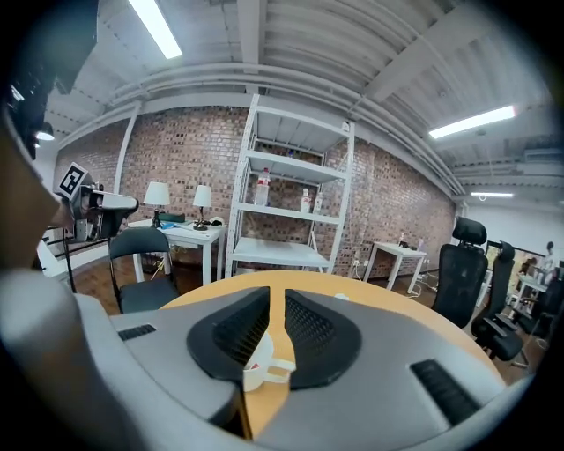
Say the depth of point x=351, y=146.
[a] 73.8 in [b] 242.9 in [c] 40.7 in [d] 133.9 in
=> [c] 40.7 in
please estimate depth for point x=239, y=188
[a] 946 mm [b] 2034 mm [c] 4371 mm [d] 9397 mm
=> [a] 946 mm
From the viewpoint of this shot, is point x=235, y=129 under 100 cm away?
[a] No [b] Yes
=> [a] No
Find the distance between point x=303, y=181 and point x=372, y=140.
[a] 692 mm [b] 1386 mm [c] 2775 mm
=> [b] 1386 mm
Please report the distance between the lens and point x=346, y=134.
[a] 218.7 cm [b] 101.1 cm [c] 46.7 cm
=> [b] 101.1 cm
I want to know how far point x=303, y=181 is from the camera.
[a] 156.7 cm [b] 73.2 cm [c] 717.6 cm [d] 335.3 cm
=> [a] 156.7 cm
